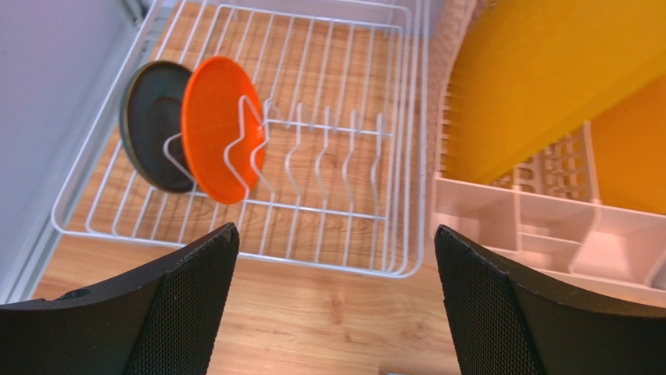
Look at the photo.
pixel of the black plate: (148, 133)
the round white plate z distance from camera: Round white plate not visible
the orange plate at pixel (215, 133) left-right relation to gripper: Left
